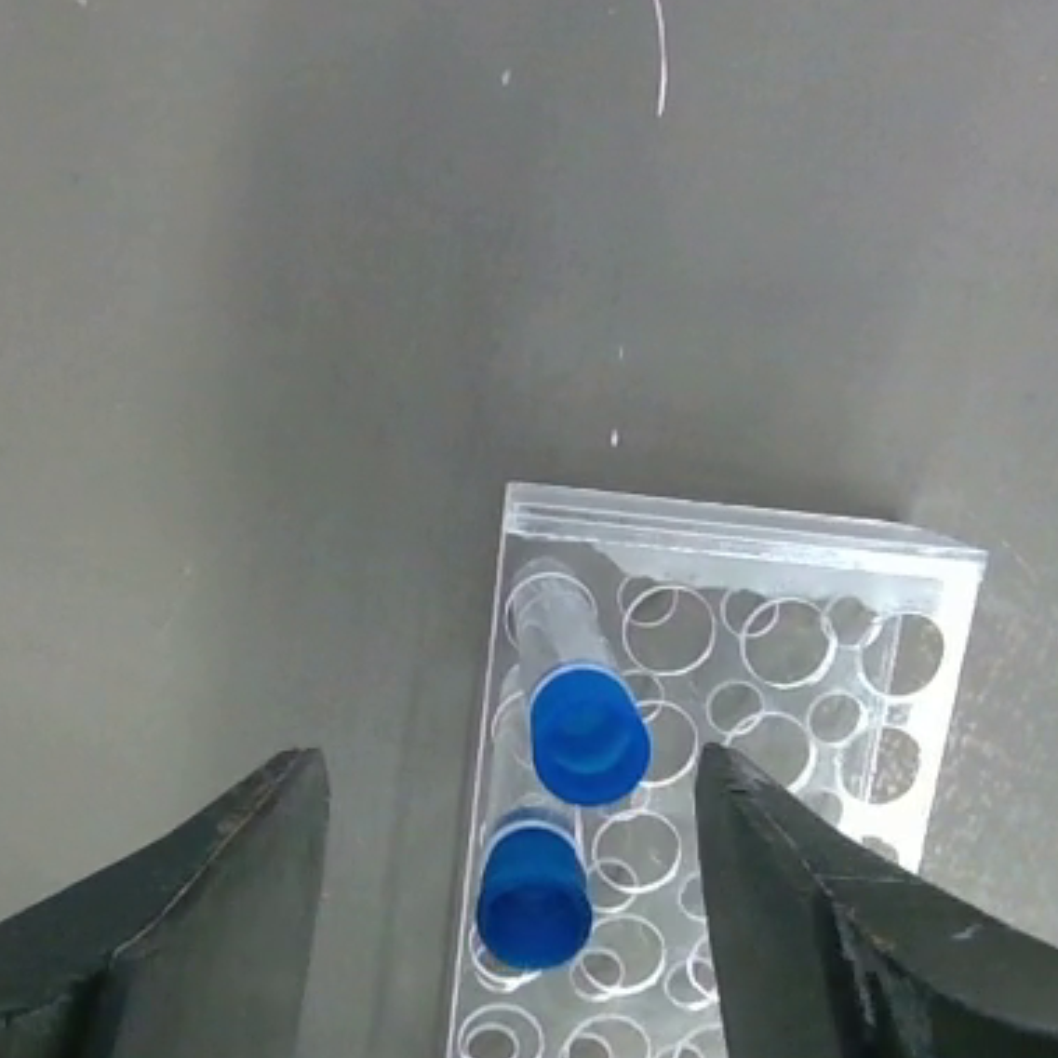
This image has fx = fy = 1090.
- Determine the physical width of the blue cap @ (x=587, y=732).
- About 13 millimeters.
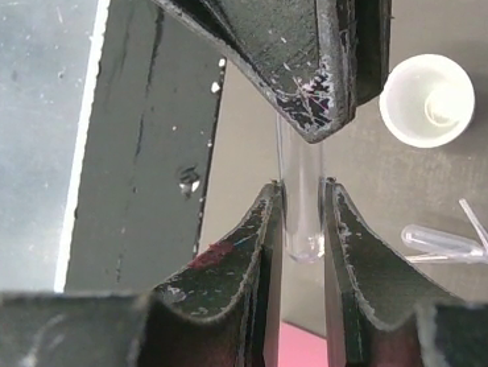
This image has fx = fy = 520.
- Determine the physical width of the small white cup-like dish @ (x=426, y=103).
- About 45 millimeters.
